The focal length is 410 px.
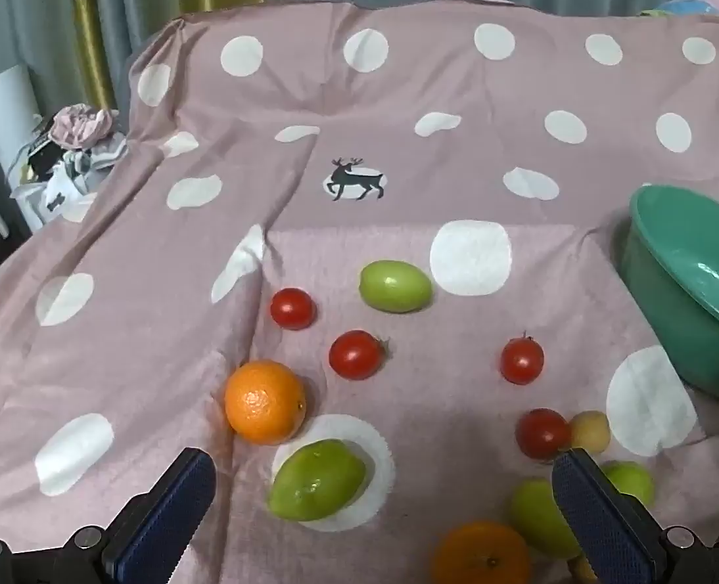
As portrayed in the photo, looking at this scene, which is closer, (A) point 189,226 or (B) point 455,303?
(B) point 455,303

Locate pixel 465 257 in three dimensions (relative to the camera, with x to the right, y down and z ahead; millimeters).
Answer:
(83, -28, 309)

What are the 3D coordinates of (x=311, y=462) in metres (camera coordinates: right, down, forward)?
(-0.023, 0.078, 0.174)

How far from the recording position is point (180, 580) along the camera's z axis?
0.443ft

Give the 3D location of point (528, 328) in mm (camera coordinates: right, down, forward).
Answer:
(119, 24, 268)

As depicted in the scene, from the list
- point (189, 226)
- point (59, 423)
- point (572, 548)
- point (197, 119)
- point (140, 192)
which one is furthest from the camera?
point (197, 119)

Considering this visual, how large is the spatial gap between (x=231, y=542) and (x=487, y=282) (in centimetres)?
25.2

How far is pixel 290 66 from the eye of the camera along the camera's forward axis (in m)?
0.539

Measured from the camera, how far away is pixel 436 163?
454 mm

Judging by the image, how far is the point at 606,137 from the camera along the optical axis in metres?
0.503

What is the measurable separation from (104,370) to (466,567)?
0.273m

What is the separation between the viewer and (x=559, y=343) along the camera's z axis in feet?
0.817

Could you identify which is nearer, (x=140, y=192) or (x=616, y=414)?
(x=616, y=414)

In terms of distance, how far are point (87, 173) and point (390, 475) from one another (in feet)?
2.213

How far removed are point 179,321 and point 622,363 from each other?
0.317 metres

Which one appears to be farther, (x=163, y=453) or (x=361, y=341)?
(x=361, y=341)

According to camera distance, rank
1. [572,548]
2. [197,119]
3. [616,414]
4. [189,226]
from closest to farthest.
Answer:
[572,548]
[616,414]
[189,226]
[197,119]

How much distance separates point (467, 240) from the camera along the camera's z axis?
0.310m

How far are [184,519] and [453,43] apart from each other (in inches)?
25.69

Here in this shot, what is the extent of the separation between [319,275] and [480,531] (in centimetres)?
21.3

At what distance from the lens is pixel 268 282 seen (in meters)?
0.297

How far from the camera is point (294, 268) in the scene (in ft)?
1.007

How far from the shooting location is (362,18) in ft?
1.684
